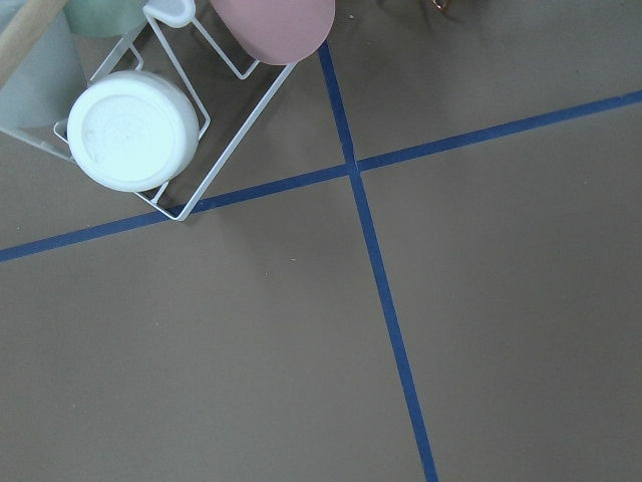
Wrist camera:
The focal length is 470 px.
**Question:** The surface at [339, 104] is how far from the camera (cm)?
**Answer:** 39.5 cm.

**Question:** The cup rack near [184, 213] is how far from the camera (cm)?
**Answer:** 38.5 cm.

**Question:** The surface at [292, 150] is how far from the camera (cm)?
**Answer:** 39.5 cm.

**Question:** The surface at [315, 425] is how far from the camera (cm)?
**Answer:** 38.9 cm.

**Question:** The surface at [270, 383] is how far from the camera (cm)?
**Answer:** 39.0 cm.

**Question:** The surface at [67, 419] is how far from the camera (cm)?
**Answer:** 39.1 cm.

